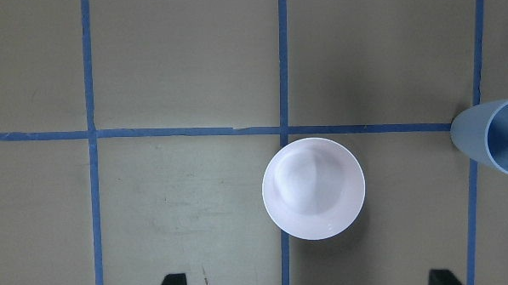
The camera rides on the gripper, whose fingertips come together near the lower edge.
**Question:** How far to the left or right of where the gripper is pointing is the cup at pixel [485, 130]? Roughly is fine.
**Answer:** It comes to 19 cm right.

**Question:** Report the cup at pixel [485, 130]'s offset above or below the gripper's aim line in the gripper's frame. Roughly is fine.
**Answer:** Shift 4 cm up to line up.

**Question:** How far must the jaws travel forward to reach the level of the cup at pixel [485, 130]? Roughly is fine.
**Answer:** Close to 24 cm.

